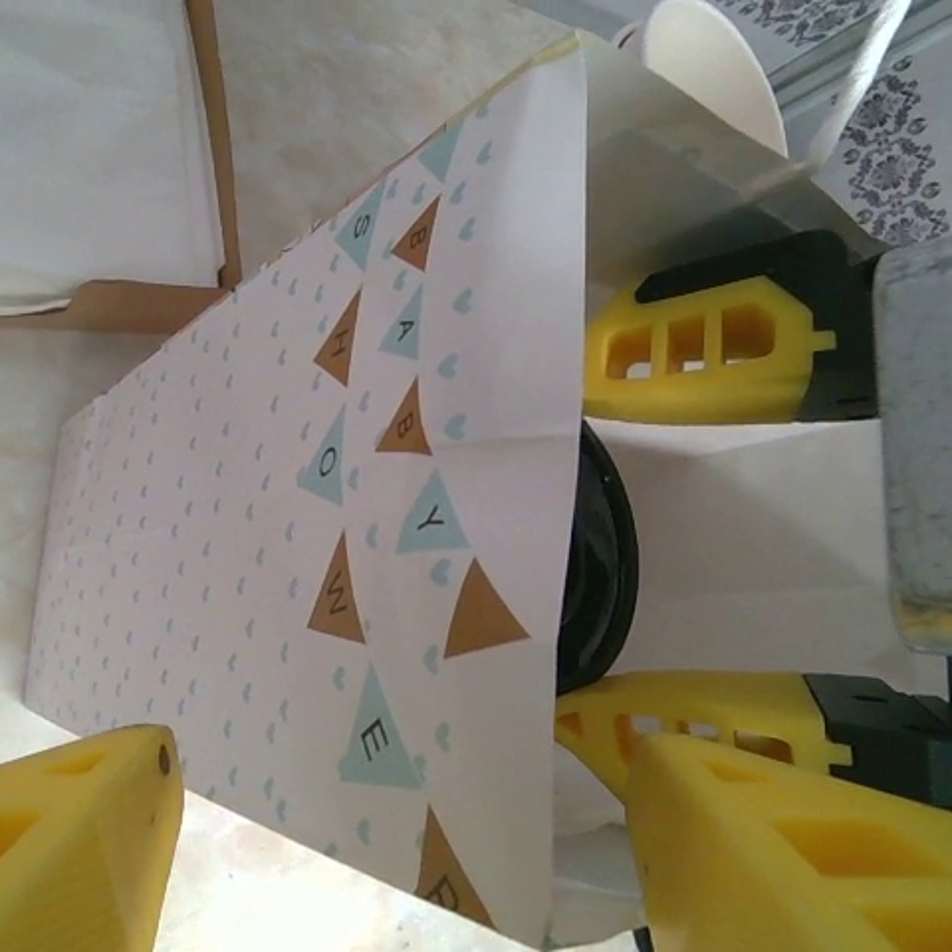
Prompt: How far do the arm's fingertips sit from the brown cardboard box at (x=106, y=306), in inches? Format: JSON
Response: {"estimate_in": 10.2}

